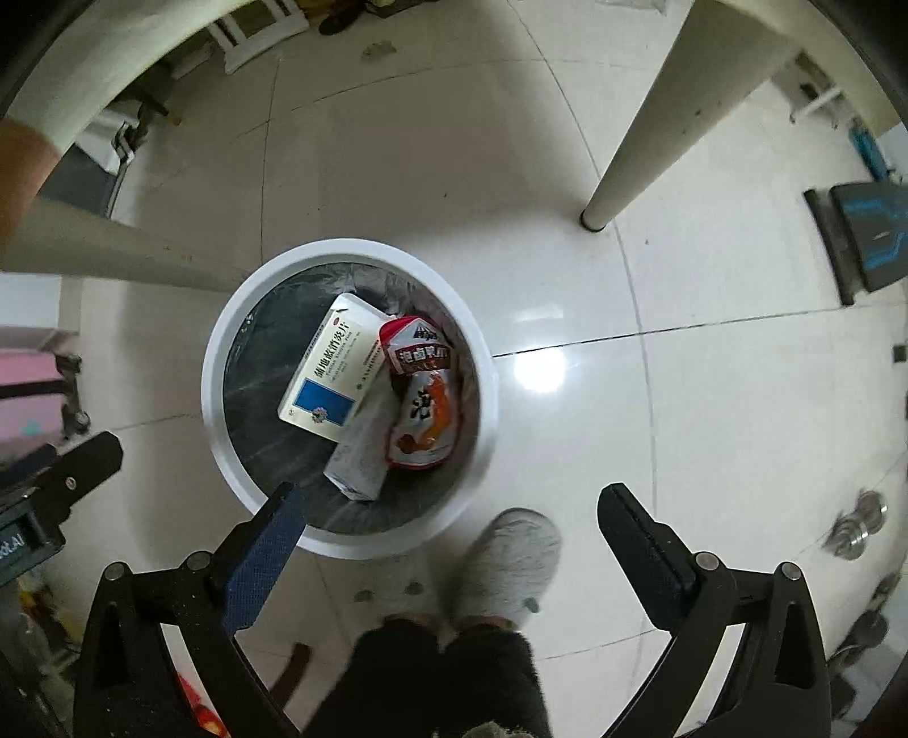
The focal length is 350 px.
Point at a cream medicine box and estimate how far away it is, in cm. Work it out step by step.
Location: (341, 360)
Opposite edges: (304, 428), (372, 306)
Apparent size = √((372 − 304)² + (428 − 306)²) = 140 px
True size ≈ 13.3 cm
Distance = focal length × true size / apparent size = 350 × 13.3 / 140 = 33.2 cm
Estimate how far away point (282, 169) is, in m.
0.491
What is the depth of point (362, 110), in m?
0.475
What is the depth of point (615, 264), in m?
0.461
